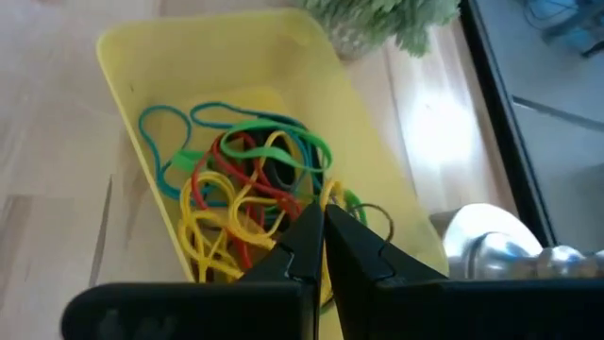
1. Which is nearer in depth, point x=77, y=185 or point x=296, y=243?
Point x=296, y=243
2. distance from camera to point x=572, y=225 (mm)?
1791 millimeters
3. Tell me how much more distant point x=511, y=110 is than point x=176, y=135. In mm, please.
142 millimeters
4. quick q: point x=599, y=244 under 3000 millimeters from the cam? Write 1 for yes and 0 for no.
1
5. need distance point x=77, y=185 to point x=511, y=110
In mm, please.
408 millimeters
